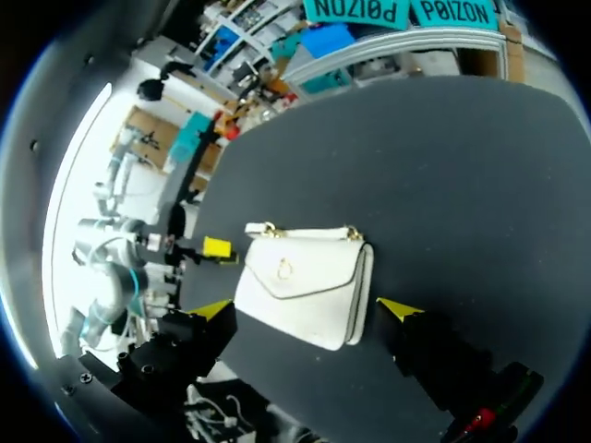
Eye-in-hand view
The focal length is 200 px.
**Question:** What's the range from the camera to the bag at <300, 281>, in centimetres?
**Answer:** From the viewpoint of this photo, the bag at <300, 281> is 23.4 cm away.

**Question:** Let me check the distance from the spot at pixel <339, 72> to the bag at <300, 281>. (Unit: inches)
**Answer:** The actual distance between the spot at pixel <339, 72> and the bag at <300, 281> is close to 78.9 in.

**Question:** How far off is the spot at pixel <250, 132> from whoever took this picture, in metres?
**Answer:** The range from the camera to the spot at pixel <250, 132> is 0.616 m.

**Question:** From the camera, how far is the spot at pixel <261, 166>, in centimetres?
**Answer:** The spot at pixel <261, 166> has a depth from the camera of 48.3 cm.

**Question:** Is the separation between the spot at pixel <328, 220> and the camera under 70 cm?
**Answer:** Yes

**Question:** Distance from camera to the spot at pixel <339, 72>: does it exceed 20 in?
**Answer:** Yes

